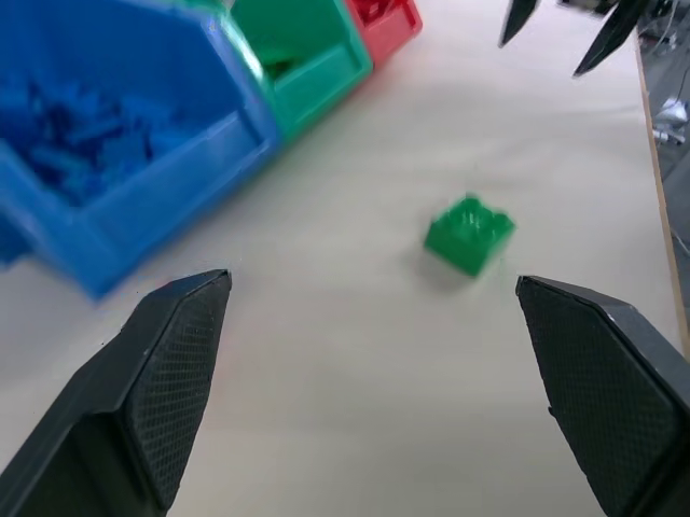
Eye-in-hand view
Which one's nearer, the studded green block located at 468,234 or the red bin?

studded green block

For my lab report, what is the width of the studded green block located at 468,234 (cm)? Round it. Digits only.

3

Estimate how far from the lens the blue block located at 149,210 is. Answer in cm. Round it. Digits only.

16

